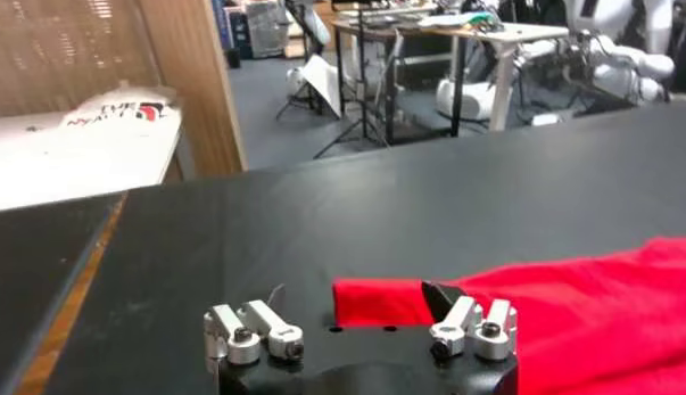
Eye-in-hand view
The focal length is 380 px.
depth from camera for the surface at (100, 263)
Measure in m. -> Approx. 0.41m
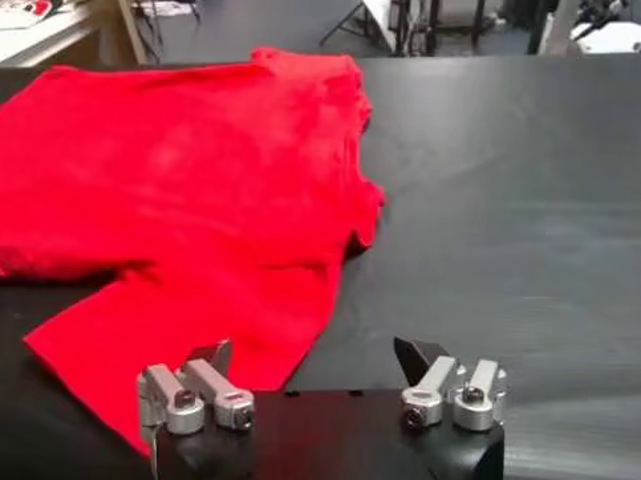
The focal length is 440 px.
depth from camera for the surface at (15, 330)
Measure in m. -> Approx. 0.28m
